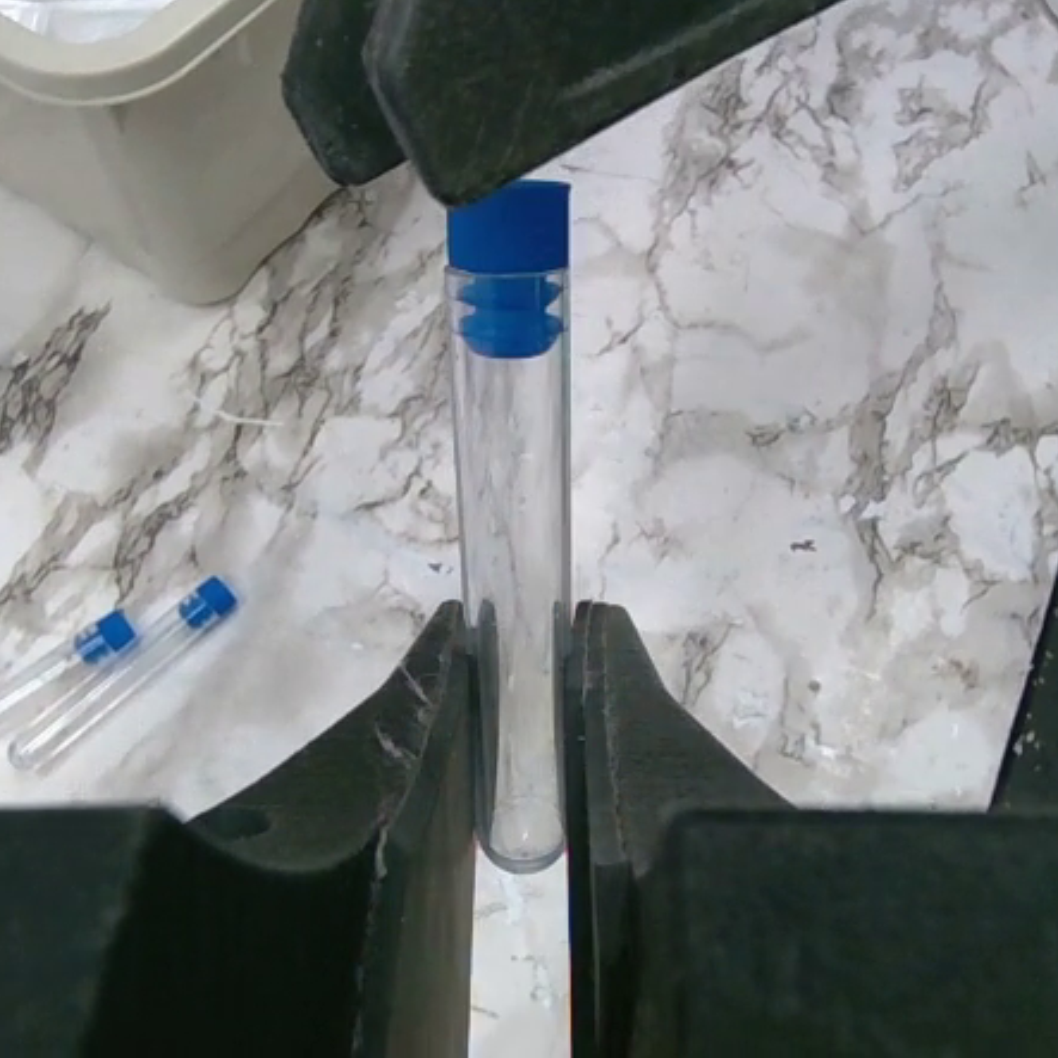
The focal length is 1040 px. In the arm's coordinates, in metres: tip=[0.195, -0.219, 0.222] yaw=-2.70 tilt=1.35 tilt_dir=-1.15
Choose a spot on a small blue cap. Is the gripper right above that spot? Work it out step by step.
Small blue cap: pixel (512, 232)
Where the gripper would land: (537, 628)
Offset right in the image ≈ -0.005 m
Offset up in the image ≈ 0.016 m
Image right, in the arm's axes = (cos(yaw), sin(yaw)) = (cos(-2.70), sin(-2.70)) = (-0.904, -0.427)
Image up, in the arm's axes = (-sin(yaw), cos(yaw)) = (0.427, -0.904)
Move = offset right × image right + offset up × image up = -0.005 × (-0.904, -0.427) + 0.016 × (0.427, -0.904) = (0.011, -0.012) m
Target = tip + move = (0.195, -0.219) + (0.011, -0.012) = (0.206, -0.231) m
Length of the move = √(0.011² + (-0.012)²) = 0.016 m
Lined up (within 0.02 m)? 0.016 < 0.02, so yes
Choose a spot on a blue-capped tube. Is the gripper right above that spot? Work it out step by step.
Blue-capped tube: pixel (82, 710)
Where the gripper would land: (537, 628)
Offset right in the image ≈ -0.142 m
Offset up in the image ≈ 0.042 m (measured in the arm's xy plane; from this camera angle, the point appears below the landing spot)
Image right, in the arm's axes = (cos(yaw), sin(yaw)) = (cos(-2.70), sin(-2.70)) = (-0.904, -0.427)
Image up, in the arm's axes = (-sin(yaw), cos(yaw)) = (0.427, -0.904)
Move = offset right × image right + offset up × image up = -0.142 × (-0.904, -0.427) + 0.042 × (0.427, -0.904) = (0.146, 0.023) m
Target = tip + move = (0.195, -0.219) + (0.146, 0.023) = (0.341, -0.196) m
Length of the move = √(0.146² + 0.023²) = 0.148 m
Lined up (within 0.02 m)? 0.148 ≥ 0.02, so no
